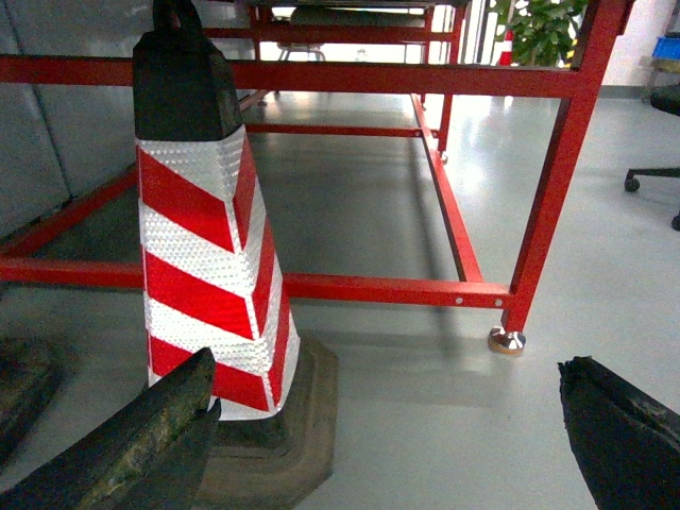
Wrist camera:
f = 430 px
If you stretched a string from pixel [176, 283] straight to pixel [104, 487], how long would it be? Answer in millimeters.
The real-world distance between pixel [176, 283] and pixel [104, 487] is approximately 509 millimeters.

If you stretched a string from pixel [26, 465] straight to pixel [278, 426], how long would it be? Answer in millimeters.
The real-world distance between pixel [26, 465] and pixel [278, 426] is approximately 403 millimeters.

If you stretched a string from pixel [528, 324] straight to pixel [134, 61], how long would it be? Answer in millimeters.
The real-world distance between pixel [528, 324] and pixel [134, 61] is approximately 898 millimeters.

